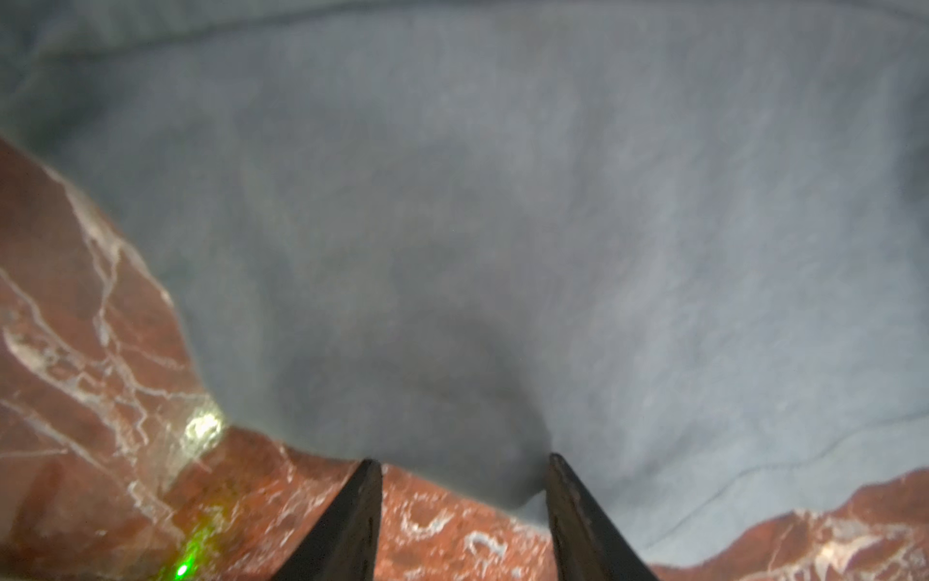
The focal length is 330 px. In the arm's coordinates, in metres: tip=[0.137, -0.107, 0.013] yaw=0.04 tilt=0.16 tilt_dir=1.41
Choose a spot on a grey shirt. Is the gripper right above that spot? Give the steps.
Grey shirt: pixel (498, 233)
Going straight down, the gripper lands at: (459, 455)
Offset right in the picture ≈ 0.011 m
Offset up in the picture ≈ 0.065 m
Picture right, in the arm's axes = (cos(yaw), sin(yaw)) = (cos(0.04), sin(0.04)) = (0.999, 0.040)
Picture up, in the arm's axes = (-sin(yaw), cos(yaw)) = (-0.040, 0.999)
Move = offset right · picture right + offset up · picture up = 0.011 · (0.999, 0.040) + 0.065 · (-0.040, 0.999) = (0.008, 0.065) m
Target = tip + move = (0.137, -0.107) + (0.008, 0.065) = (0.145, -0.042) m
Length of the move = √(0.008² + 0.065²) = 0.065 m
Lined up (within 0.02 m)? 0.065 ≥ 0.02, so no
